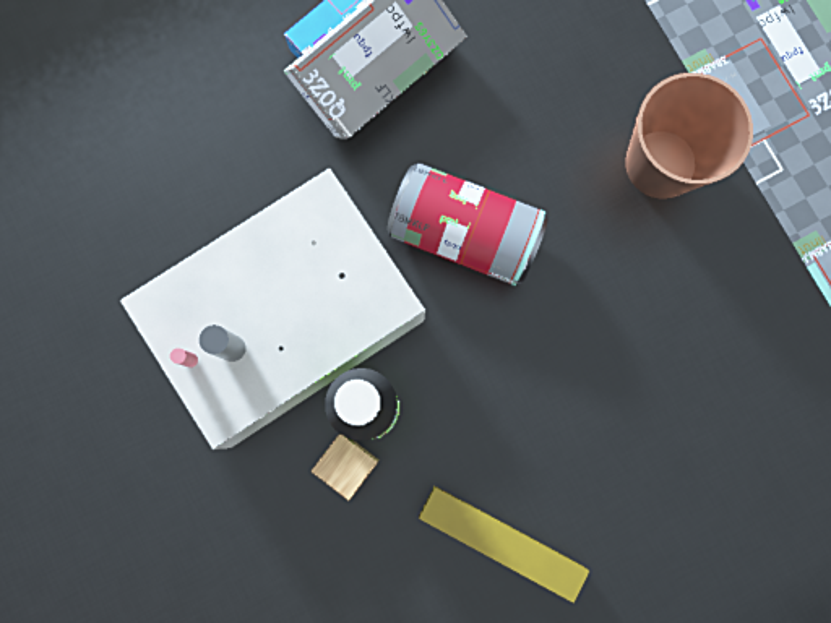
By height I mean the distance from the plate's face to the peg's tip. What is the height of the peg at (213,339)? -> 0.06 meters
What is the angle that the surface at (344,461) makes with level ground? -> 0°
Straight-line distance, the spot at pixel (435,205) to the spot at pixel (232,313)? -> 0.18 meters
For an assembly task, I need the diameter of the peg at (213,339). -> 0.02 meters
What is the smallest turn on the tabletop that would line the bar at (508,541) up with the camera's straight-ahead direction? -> 65°
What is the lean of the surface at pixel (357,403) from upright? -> 90°
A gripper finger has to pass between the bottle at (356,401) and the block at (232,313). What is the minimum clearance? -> 0.01 meters
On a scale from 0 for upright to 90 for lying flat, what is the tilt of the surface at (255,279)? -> 90°
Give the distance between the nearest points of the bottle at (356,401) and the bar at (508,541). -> 0.06 meters
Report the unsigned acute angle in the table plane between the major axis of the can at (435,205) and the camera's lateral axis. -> 22°
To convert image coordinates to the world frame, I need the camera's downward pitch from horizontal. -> 82°
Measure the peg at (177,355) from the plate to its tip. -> 0.04 meters
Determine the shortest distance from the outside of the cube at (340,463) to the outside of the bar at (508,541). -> 0.05 meters
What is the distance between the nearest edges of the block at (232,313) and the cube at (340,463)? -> 0.04 meters
